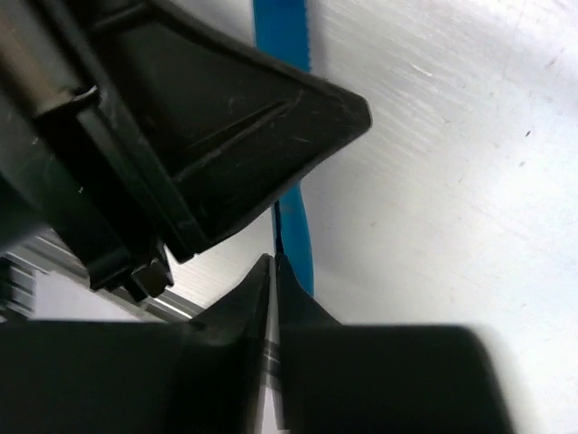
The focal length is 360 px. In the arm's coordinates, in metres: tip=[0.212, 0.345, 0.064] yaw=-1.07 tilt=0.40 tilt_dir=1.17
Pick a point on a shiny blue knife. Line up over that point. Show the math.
Shiny blue knife: at (282, 32)
Going straight down, the gripper lands at: (302, 203)
Offset right in the image ≈ -0.009 m
Offset up in the image ≈ 0.083 m
Image right, in the arm's axes = (cos(yaw), sin(yaw)) = (cos(-1.07), sin(-1.07)) = (0.480, -0.877)
Image up, in the arm's axes = (-sin(yaw), cos(yaw)) = (0.877, 0.480)
Move = offset right × image right + offset up × image up = -0.009 × (0.480, -0.877) + 0.083 × (0.877, 0.480) = (0.068, 0.048) m
Goal = tip + move = (0.212, 0.345) + (0.068, 0.048) = (0.280, 0.393) m
Length of the move = √(0.068² + 0.048²) = 0.083 m
Lined up before moving (within 0.02 m)? 0.083 ≥ 0.02, so no
